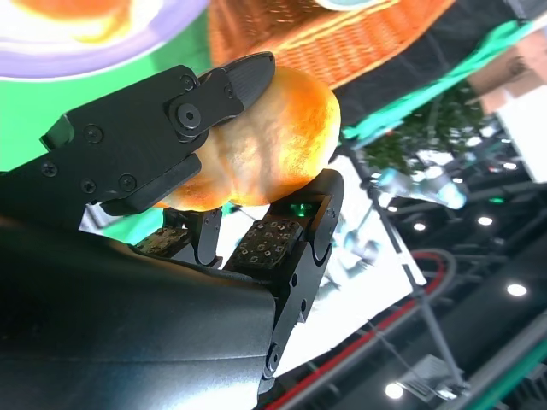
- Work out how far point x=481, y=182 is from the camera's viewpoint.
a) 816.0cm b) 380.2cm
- b)
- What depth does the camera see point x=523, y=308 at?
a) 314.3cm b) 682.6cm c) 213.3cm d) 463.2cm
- c)
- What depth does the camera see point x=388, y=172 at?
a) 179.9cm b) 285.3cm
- a)
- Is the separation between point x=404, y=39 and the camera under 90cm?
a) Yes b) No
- a)
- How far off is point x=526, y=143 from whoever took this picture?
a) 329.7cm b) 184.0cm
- b)
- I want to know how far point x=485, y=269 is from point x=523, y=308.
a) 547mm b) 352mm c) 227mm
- a)
